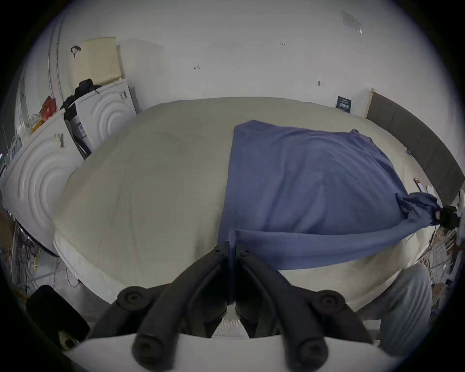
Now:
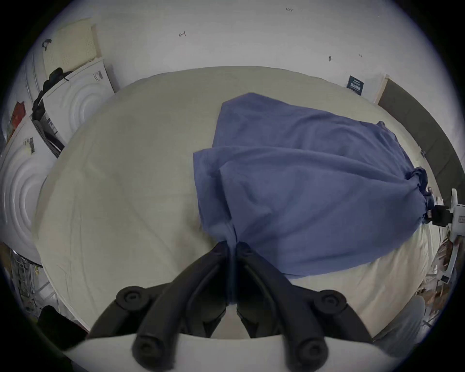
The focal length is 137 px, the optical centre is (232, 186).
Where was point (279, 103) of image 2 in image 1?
[272, 125]
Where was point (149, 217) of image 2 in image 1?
[195, 181]
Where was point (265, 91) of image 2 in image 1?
[263, 118]
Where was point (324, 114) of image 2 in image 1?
[303, 130]
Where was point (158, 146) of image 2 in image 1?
[196, 149]
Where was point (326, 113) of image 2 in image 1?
[305, 129]
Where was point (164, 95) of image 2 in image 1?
[189, 119]
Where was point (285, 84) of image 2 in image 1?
[279, 111]
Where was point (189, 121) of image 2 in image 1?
[214, 136]
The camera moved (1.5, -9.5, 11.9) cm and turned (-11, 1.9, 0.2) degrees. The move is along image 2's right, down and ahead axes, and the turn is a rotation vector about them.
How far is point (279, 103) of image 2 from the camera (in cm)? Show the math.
In image 1: (272, 125)
Lens distortion: too large to triangulate
Depth ≈ 24.3 cm
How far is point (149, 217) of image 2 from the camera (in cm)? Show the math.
In image 1: (195, 181)
Lens distortion: too large to triangulate
Depth ≈ 13.8 cm
